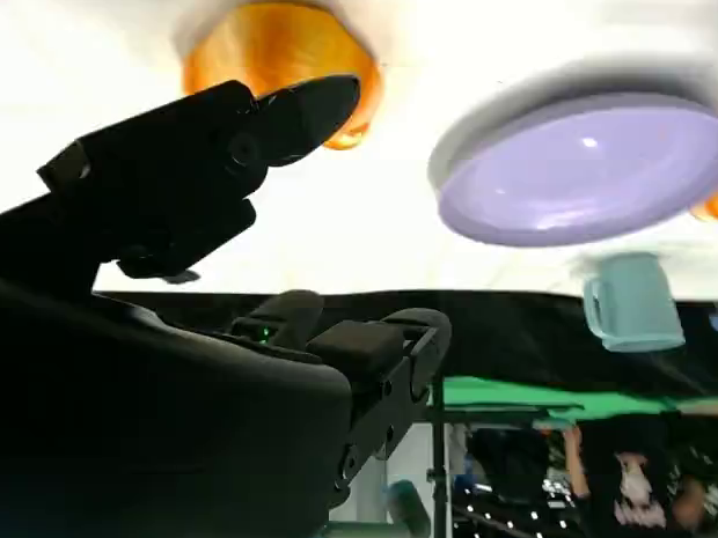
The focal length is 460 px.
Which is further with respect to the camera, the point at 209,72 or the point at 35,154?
the point at 35,154

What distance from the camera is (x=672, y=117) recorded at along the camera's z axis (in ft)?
0.879

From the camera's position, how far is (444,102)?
0.264 m

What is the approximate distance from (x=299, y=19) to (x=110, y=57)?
0.355 ft

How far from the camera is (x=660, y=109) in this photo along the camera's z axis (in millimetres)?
233

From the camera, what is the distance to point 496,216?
1.274 feet

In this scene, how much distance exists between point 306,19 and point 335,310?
482mm

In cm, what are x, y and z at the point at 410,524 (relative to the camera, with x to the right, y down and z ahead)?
(15.2, 75.6, 131.9)

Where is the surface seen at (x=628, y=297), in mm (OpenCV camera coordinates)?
(284, 31, 474)

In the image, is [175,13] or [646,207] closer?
[175,13]

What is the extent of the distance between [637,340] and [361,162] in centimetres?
35.2

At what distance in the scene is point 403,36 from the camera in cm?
22.1

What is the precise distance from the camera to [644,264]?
481 mm

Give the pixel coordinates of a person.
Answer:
[621,485]

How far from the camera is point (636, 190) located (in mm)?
347

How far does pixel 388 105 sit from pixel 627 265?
1.186 feet

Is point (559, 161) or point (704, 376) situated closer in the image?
point (559, 161)

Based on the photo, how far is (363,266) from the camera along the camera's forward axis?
0.528m
